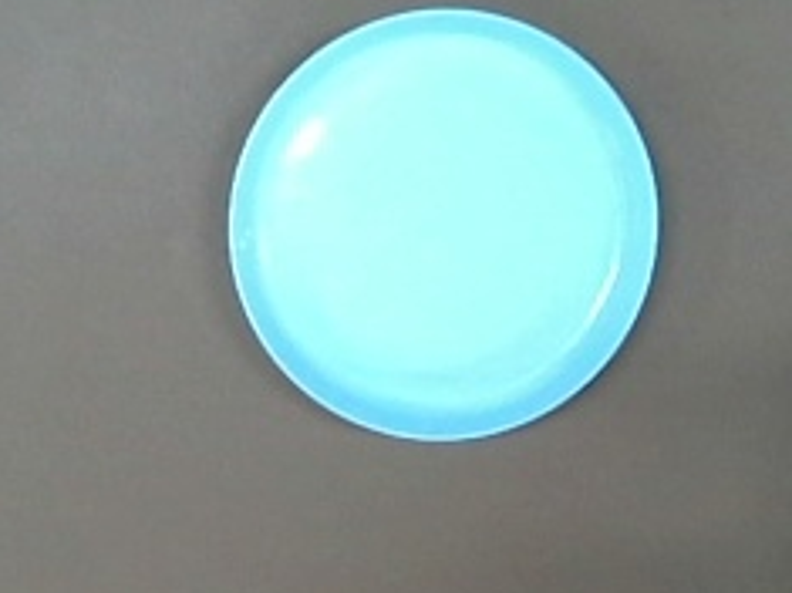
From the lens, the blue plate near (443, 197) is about 22.7 inches away.
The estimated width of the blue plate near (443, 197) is 7.3 inches.
